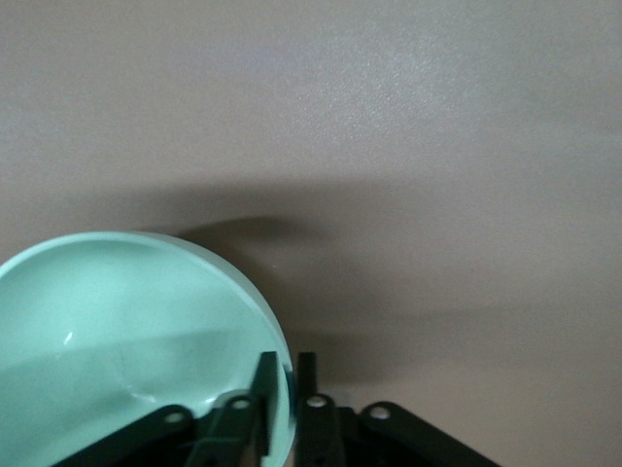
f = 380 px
**Question:** the camera and the spot at 422,225 more than 8 cm apart?
**Answer:** Yes.

**Question:** Next, the distance between the spot at 566,95 and the spot at 342,75.
**Answer:** 10.0 cm.

**Question:** How far back from the lens is the spot at 35,140?
**Answer:** 17.5 cm.

**Question:** Based on this photo, what's the distance between the spot at 325,29 and the spot at 422,225?
**Answer:** 9.8 cm.

**Question:** How far does the camera sit from the spot at 193,341?
**Answer:** 19.1 cm.

**Question:** Please compute the straight-line distance between the spot at 35,140 and the spot at 146,162.
**Answer:** 5.3 cm.

**Question:** Can you tell how far the spot at 566,95 is from the camera?
**Answer:** 16.5 cm.

**Question:** For this image, determine the depth of the spot at 146,162.
**Answer:** 17.6 cm.

